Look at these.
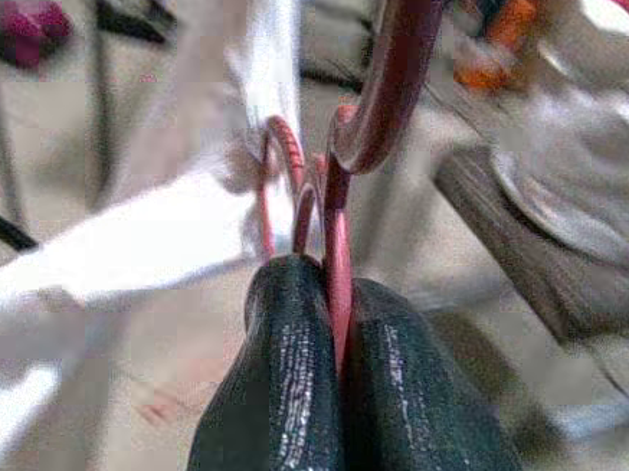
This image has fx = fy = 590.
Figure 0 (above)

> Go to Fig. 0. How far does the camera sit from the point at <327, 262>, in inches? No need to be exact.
About 4 inches
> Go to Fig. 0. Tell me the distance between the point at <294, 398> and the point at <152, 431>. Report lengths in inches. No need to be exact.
About 38 inches
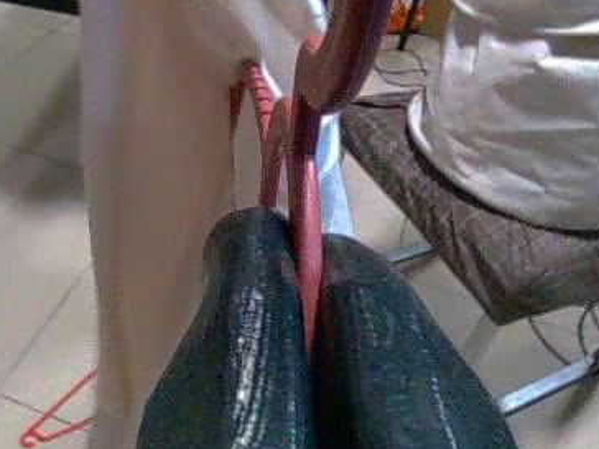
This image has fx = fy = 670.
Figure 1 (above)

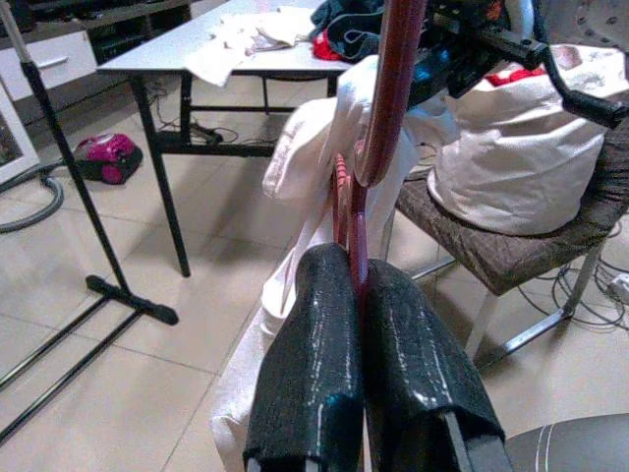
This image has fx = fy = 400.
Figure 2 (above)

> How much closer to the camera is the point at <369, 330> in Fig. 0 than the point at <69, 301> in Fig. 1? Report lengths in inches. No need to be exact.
41 inches
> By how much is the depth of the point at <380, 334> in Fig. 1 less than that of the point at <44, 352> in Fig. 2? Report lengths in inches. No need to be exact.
40 inches
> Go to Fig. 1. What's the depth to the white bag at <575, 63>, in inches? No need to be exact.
About 29 inches
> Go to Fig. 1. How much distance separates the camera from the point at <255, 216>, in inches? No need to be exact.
About 3 inches
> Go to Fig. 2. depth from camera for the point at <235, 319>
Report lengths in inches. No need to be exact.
About 47 inches
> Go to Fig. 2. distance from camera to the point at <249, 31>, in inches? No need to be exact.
About 41 inches
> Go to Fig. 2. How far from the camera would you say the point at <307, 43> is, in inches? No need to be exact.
About 42 inches
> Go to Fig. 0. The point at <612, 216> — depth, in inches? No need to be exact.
About 32 inches
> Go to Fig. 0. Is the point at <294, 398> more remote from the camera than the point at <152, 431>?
No
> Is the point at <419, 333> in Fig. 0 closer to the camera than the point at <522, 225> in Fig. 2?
Yes
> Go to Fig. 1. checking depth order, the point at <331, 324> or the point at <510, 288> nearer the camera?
The point at <331, 324>
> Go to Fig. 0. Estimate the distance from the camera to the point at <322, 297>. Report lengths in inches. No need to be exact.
About 3 inches
